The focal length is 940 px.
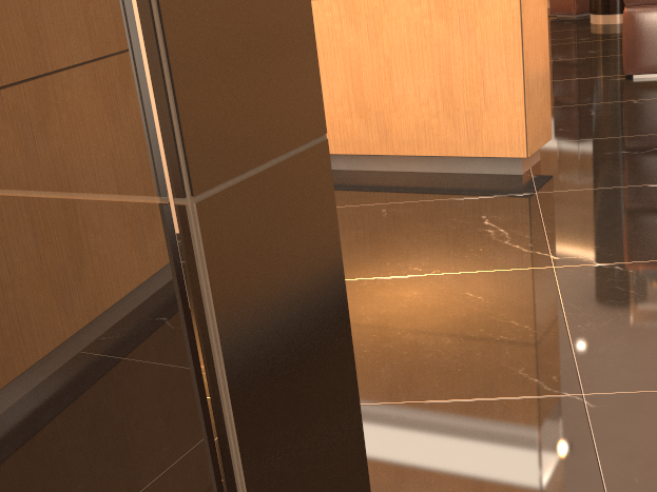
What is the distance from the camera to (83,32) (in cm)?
116

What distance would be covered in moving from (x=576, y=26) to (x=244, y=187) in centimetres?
934

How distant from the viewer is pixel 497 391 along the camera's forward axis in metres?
2.63

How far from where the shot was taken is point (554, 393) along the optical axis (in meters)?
2.57

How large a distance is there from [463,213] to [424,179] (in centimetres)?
67

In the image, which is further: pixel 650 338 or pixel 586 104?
pixel 586 104

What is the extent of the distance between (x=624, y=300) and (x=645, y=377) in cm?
56

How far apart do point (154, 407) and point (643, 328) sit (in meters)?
2.01

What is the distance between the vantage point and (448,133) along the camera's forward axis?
4.81 m

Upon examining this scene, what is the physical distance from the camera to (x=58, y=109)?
1114 millimetres

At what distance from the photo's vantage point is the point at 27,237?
1.06 meters

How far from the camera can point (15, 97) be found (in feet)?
3.42

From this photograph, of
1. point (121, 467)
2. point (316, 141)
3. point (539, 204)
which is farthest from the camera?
point (539, 204)

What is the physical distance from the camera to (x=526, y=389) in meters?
2.62

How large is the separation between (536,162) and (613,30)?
206 inches

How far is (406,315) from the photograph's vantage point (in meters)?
3.22

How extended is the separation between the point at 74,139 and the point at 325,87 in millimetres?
4016

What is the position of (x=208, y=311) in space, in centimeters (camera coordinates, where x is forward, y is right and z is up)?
(142, -18, -10)

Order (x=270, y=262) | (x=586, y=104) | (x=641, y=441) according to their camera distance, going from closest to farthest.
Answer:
1. (x=270, y=262)
2. (x=641, y=441)
3. (x=586, y=104)

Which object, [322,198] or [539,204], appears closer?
[322,198]

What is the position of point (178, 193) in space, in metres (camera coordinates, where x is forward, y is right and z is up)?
(1.36, -0.21, 0.08)

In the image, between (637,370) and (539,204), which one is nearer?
(637,370)

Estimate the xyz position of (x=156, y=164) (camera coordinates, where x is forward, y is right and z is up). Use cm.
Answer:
(132, -24, 11)
